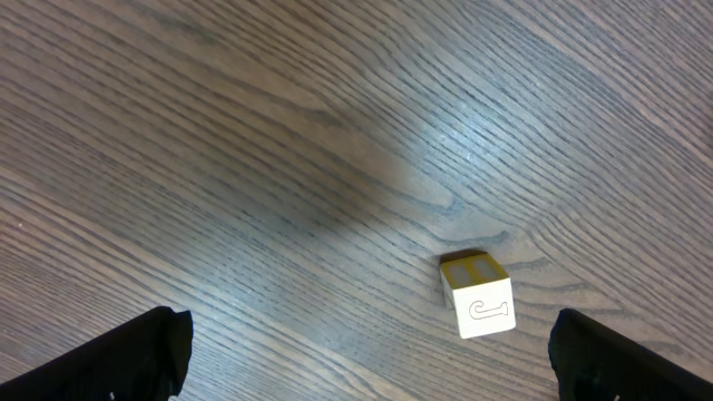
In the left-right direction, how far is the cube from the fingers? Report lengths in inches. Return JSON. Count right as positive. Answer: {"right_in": 2.4}
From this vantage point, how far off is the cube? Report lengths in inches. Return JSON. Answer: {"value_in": 7.4}
